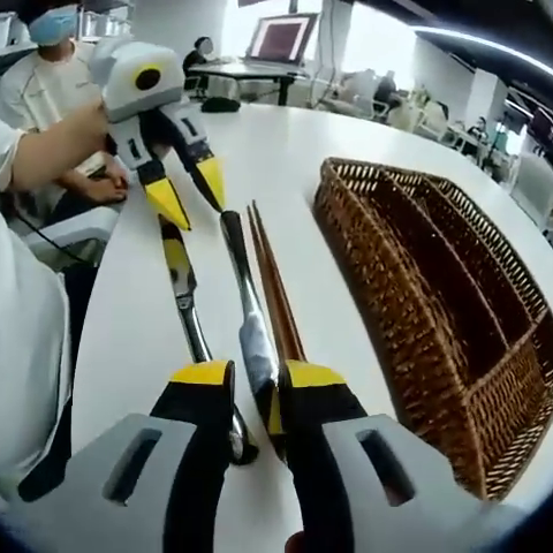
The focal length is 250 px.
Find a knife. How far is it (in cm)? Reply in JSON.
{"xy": [259, 356], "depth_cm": 14.4}
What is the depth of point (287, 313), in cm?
16.6
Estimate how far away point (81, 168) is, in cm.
57.4
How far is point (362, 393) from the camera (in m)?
0.128
